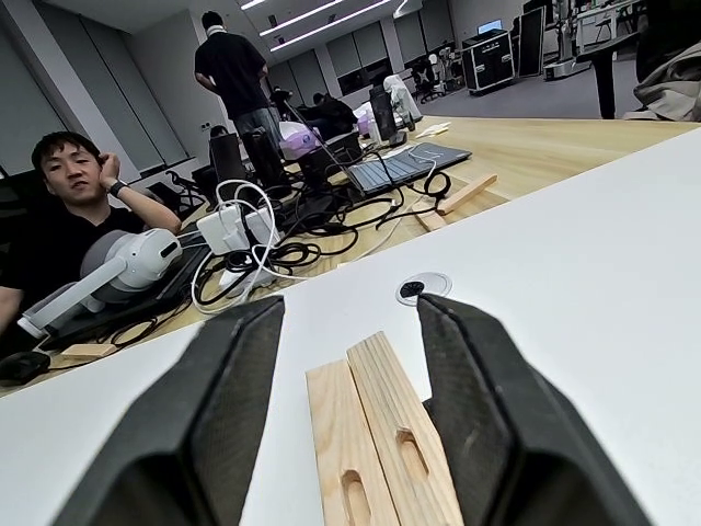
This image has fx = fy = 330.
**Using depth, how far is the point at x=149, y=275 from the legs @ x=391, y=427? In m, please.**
0.542 metres

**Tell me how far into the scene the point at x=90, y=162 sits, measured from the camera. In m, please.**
1.052 metres

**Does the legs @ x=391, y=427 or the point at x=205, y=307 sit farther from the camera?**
the point at x=205, y=307

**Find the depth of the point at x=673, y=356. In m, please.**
0.195 metres

